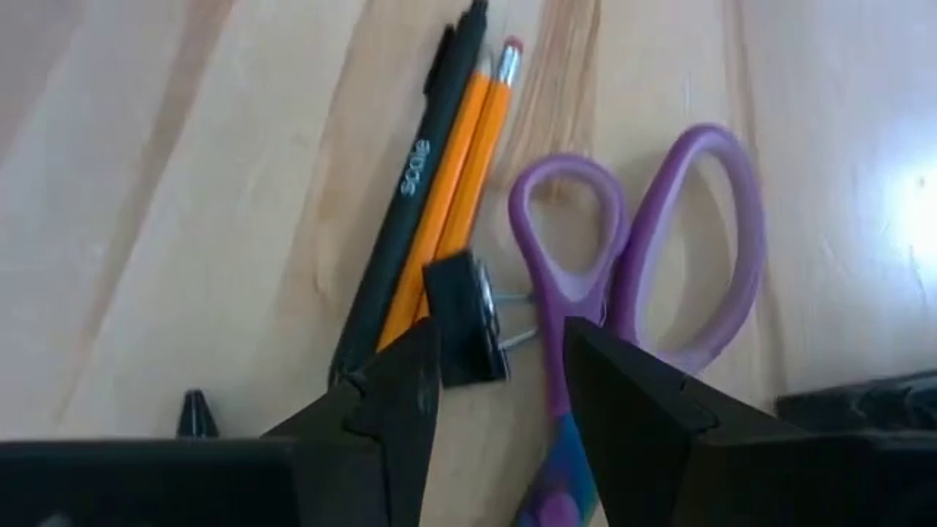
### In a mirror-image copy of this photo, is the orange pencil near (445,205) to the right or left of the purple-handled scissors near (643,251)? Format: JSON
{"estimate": "right"}

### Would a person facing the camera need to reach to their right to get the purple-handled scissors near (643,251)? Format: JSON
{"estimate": "no"}

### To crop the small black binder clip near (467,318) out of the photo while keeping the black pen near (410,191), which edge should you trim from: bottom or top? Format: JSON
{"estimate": "bottom"}

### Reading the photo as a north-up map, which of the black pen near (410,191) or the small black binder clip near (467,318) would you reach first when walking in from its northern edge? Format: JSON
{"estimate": "the black pen"}

